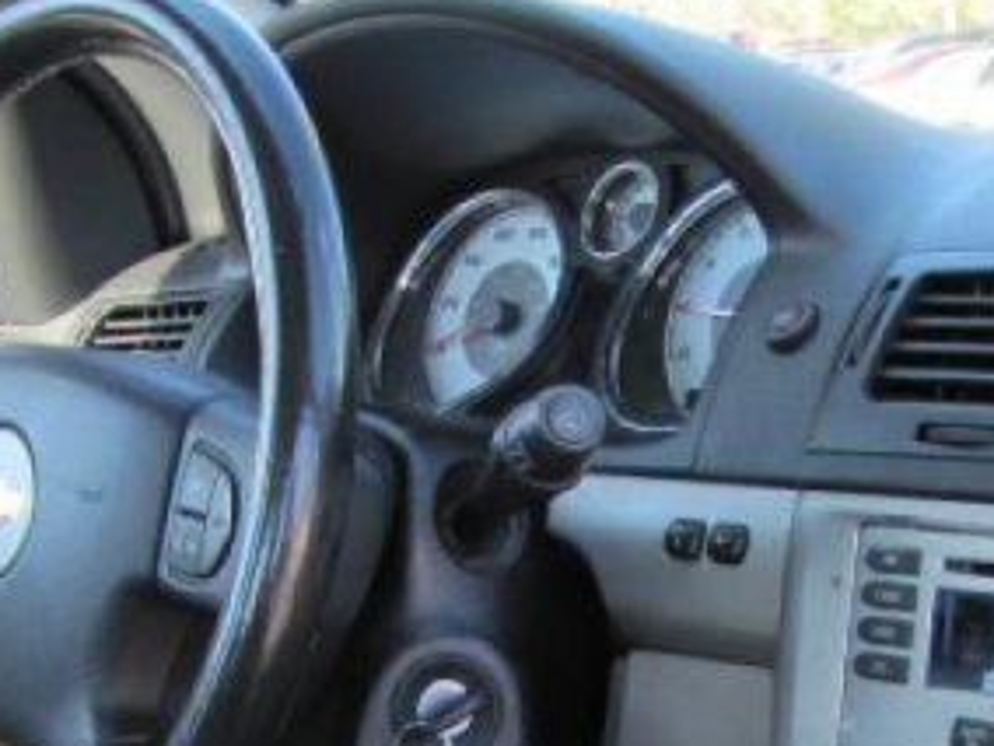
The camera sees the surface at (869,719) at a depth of 138 cm.
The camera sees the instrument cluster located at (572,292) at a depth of 164 cm.
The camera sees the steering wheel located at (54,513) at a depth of 138 cm.
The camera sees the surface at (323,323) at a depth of 129 cm.
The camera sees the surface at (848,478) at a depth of 142 cm.
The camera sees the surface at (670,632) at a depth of 152 cm.
